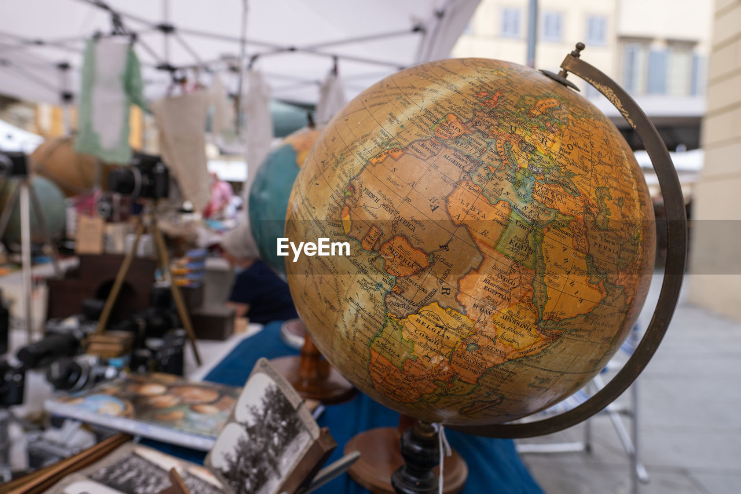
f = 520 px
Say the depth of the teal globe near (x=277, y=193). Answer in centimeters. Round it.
98 cm

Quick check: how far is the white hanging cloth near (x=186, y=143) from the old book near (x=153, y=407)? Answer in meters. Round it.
1.29 m

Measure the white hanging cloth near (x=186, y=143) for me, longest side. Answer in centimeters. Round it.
43 cm

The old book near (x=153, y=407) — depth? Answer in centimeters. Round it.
87 cm

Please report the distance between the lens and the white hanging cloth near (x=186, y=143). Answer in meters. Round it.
1.94 m

